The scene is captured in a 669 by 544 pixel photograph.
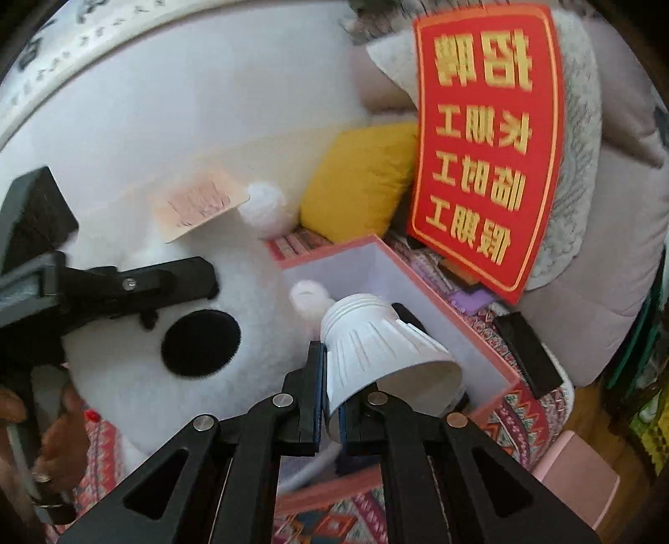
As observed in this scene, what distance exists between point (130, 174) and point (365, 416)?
732mm

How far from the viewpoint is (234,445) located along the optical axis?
0.201 feet

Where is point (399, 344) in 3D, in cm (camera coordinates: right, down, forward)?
(2.7, 2.3, 9.3)

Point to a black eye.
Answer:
(200, 342)

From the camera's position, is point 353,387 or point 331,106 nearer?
point 353,387

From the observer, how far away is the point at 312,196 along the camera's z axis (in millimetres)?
720

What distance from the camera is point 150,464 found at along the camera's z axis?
0.04 metres

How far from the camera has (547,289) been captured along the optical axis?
1.111 ft

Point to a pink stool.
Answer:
(576, 473)

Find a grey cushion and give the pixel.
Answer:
(586, 167)

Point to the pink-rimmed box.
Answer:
(472,334)

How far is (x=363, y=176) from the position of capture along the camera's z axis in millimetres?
590

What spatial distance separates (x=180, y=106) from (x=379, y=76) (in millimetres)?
563

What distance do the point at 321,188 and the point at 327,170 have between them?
0.181ft

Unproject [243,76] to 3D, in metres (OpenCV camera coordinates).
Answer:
(-0.235, -0.578, 0.521)

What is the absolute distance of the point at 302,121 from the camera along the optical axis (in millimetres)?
681

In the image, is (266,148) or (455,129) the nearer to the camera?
(455,129)

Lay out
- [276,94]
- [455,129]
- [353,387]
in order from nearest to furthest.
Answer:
[353,387], [455,129], [276,94]

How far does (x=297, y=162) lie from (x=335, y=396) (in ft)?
2.57

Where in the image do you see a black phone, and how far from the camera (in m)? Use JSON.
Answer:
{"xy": [527, 356], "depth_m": 0.289}

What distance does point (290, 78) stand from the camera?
0.59 meters

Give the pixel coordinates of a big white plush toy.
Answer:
(138, 376)

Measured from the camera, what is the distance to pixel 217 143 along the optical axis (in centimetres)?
58.2
